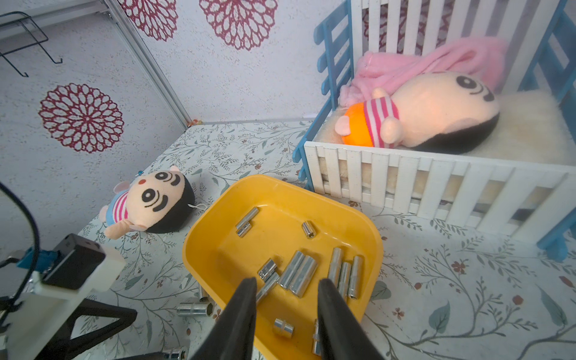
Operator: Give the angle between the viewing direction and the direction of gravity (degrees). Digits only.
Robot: 47
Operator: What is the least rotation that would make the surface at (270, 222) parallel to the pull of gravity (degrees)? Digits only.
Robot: 86
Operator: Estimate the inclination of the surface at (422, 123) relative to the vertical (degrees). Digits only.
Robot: 18
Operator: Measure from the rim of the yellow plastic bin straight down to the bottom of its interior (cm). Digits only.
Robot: 6
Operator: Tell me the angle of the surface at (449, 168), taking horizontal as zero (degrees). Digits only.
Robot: 89
